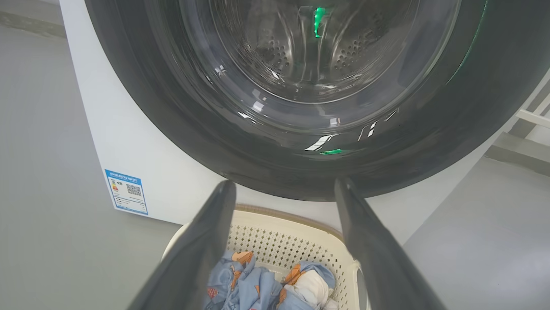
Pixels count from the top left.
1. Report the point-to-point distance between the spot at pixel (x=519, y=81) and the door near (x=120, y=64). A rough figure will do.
17 inches
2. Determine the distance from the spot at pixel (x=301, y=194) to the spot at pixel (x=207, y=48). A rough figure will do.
9 inches
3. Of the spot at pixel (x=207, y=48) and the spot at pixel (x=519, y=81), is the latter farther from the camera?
Nope
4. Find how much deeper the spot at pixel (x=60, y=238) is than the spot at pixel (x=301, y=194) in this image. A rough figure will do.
5 inches
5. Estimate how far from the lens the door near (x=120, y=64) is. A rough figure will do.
12 inches
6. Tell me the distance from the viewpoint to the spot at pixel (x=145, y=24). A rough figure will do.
11 inches
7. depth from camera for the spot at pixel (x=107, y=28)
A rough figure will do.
11 inches
